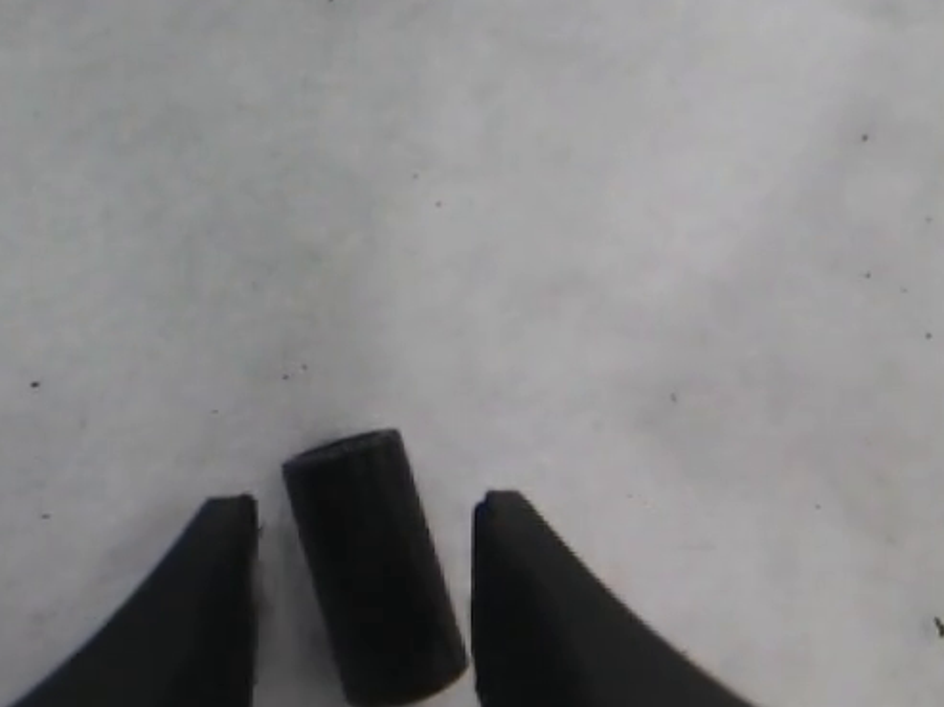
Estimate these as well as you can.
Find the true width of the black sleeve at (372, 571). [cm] 1.7
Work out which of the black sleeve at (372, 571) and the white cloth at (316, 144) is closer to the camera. black sleeve
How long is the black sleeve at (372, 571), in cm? 3.4
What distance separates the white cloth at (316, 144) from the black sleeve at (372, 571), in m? 0.062
